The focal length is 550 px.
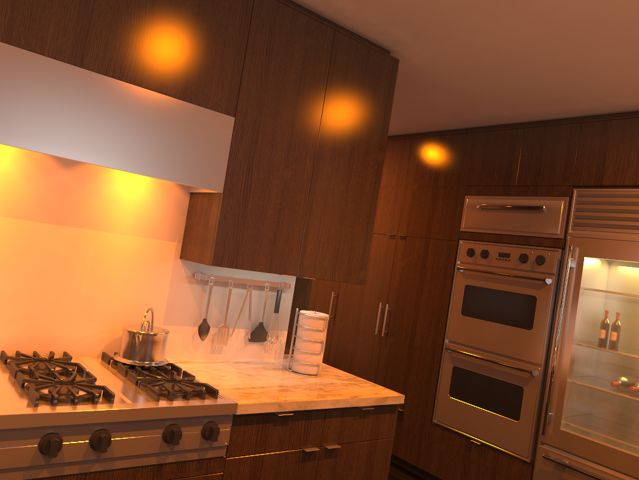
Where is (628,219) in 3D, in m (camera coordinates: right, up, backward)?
(1.73, 0.12, -3.11)

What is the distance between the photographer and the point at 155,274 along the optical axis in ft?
8.04

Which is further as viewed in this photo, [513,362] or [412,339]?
[412,339]

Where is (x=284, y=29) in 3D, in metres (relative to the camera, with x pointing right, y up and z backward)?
(-0.15, 0.92, -2.42)

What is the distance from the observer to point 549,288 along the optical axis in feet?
11.1

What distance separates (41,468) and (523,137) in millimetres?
3286

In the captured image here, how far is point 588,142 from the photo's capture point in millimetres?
3339

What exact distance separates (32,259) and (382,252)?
114 inches

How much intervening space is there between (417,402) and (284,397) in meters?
2.14

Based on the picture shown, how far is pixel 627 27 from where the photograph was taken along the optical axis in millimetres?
2244

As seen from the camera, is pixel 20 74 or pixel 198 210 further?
pixel 198 210

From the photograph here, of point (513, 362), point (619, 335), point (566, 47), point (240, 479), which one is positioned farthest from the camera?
point (513, 362)

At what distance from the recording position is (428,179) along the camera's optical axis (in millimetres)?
4268

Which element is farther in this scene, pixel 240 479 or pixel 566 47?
pixel 566 47

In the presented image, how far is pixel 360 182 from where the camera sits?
276 centimetres

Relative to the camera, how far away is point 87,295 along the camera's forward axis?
7.47ft

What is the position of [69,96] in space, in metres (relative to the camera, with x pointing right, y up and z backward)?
(-0.86, 0.49, -1.89)

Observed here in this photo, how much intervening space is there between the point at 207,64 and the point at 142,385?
49.3 inches

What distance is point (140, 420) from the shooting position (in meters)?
1.77

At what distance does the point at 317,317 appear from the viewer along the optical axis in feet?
8.61

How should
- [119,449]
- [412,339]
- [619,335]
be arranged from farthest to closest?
1. [412,339]
2. [619,335]
3. [119,449]

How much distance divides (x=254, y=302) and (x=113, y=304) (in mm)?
706

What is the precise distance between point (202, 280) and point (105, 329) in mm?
480
